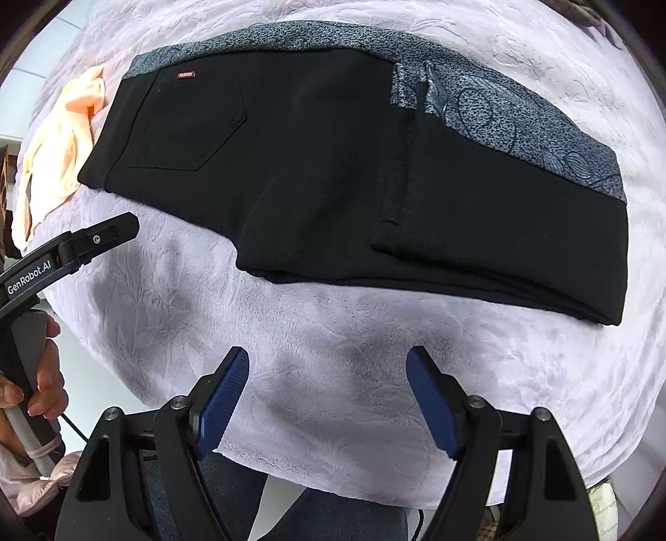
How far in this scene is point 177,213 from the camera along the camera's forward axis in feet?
0.589

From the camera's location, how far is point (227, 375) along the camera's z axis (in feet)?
0.284

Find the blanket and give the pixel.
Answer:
(333, 333)

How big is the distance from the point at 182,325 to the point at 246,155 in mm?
145

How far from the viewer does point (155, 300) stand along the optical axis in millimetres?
188

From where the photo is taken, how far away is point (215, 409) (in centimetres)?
7.1

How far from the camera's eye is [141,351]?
0.196 meters

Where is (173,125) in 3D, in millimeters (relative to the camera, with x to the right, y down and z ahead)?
(-145, -146, 174)

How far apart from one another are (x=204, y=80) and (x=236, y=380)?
260 millimetres

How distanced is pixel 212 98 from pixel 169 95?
6.6 centimetres

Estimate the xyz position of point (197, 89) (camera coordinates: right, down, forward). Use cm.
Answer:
(-12.6, -18.4, 16.9)

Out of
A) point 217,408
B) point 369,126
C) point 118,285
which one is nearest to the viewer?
point 217,408

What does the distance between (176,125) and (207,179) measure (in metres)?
0.079

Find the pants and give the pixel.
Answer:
(333, 175)

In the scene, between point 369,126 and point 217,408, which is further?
point 369,126

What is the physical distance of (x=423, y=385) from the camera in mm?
90

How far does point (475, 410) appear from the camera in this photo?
0.062m

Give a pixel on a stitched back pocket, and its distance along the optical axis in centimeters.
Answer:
(187, 124), 17.2 centimeters

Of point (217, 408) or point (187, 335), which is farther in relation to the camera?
point (187, 335)

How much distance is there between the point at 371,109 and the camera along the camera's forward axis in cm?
14.7
